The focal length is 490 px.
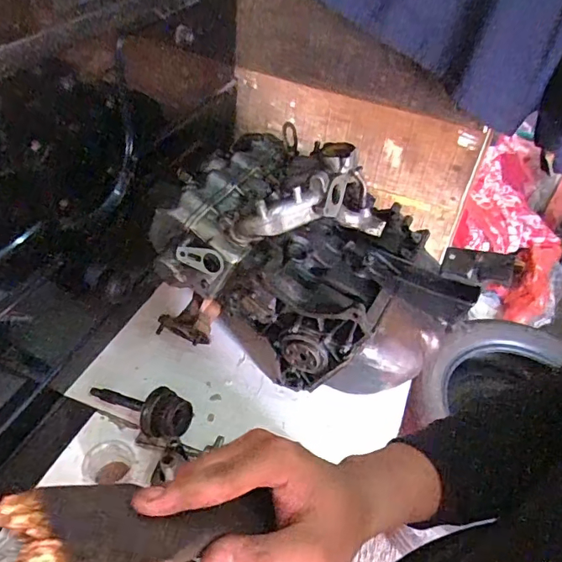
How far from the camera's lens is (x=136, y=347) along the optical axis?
3.072ft

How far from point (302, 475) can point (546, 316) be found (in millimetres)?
1859

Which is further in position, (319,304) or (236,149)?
(236,149)

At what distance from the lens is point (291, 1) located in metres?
0.877

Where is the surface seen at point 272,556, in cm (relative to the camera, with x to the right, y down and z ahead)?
(-0.4, 14.1, 24.3)

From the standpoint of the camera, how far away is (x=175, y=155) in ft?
2.678

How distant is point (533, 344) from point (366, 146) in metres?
0.667

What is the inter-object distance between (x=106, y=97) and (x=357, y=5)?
0.414m

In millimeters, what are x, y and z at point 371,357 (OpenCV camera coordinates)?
(145, 123, 774)

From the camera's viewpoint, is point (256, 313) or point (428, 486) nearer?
point (428, 486)

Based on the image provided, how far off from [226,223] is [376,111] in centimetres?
42.8

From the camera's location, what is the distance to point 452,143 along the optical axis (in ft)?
3.125

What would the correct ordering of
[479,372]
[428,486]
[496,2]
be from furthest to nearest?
1. [479,372]
2. [496,2]
3. [428,486]

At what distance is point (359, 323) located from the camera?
70.8 cm

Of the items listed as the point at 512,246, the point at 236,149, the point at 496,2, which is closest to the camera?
the point at 496,2

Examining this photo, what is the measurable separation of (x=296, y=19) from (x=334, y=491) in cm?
85.2

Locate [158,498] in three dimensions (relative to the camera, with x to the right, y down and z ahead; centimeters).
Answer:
(-5.5, 9.8, 21.7)

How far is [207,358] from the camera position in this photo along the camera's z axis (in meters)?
0.948

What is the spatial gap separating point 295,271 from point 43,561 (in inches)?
24.80

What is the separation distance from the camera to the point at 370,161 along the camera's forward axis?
3.404ft

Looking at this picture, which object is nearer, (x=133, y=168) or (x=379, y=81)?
(x=133, y=168)

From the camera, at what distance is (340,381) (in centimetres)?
82.1

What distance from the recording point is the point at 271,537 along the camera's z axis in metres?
0.251
